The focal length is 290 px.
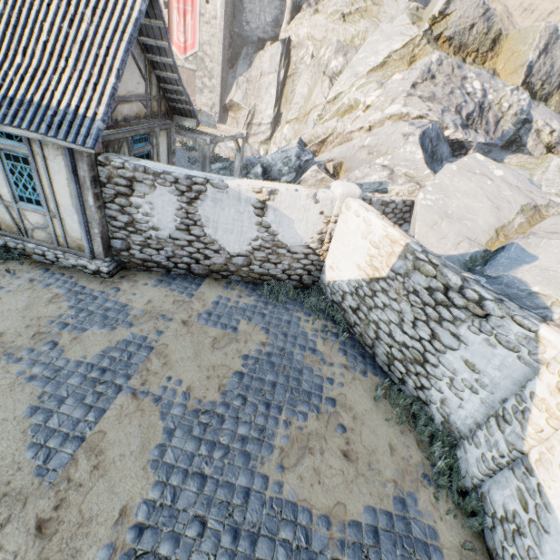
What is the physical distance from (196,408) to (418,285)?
4.94m

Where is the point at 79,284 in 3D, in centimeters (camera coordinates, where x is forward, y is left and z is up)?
(748, 513, -12)

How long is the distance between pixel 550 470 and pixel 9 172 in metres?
11.5

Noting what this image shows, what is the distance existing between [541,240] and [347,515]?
6.66 m

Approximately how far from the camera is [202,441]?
16.2ft

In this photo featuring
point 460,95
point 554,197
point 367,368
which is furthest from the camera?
point 460,95

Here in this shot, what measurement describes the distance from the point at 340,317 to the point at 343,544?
487cm

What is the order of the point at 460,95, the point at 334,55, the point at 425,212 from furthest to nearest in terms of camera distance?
the point at 334,55
the point at 460,95
the point at 425,212

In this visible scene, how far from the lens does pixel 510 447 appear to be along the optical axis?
4.31m

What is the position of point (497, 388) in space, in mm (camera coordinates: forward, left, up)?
(4755, -3587, -1780)

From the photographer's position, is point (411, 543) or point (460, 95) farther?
point (460, 95)

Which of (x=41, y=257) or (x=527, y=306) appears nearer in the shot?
(x=527, y=306)

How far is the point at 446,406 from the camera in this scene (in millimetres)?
5645

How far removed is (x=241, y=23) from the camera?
3313 centimetres

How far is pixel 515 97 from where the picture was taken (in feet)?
52.4

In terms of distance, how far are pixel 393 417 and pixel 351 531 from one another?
2290 millimetres

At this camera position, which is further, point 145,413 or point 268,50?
point 268,50

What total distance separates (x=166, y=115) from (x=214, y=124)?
362cm

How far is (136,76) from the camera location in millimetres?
7539

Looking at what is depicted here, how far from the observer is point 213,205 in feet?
24.4

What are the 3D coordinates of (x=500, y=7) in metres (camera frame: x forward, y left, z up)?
(47.25, -36.15, 44.60)

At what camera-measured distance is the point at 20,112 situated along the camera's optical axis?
5799 mm

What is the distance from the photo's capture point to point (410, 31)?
67.3ft
